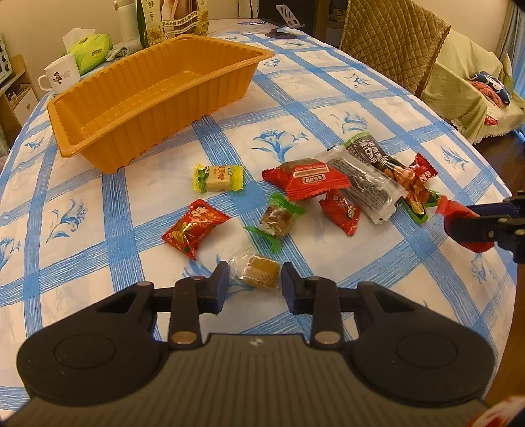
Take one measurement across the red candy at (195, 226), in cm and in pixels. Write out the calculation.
Actual size: about 4.3 cm
Edge pixels: (177, 249), (212, 207)
Apparent size = sqrt((212 - 177)^2 + (249 - 207)^2) = 55 px
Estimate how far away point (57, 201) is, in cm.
21.2
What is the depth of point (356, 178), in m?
0.202
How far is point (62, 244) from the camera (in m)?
0.181
